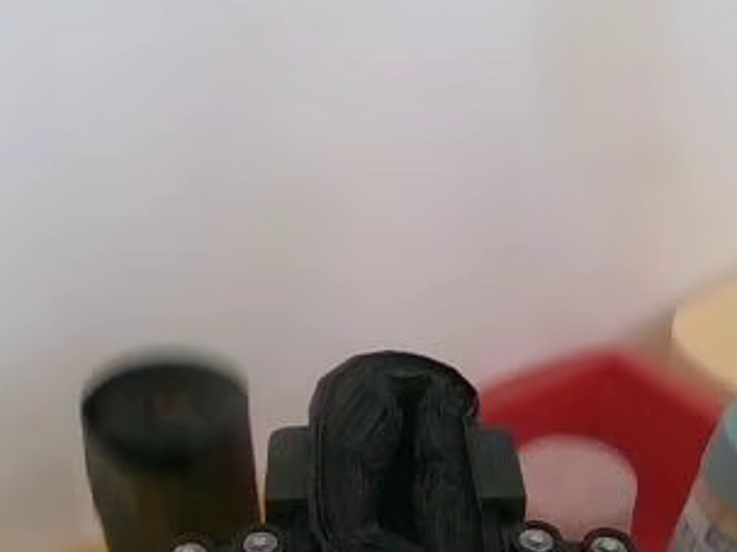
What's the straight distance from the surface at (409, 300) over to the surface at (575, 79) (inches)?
5 in.
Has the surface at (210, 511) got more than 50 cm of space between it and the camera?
No.
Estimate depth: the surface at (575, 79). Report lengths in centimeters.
42 cm.
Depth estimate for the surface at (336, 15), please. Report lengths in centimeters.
33 cm.
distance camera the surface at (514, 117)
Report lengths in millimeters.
406 mm.
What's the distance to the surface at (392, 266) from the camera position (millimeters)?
388 mm.
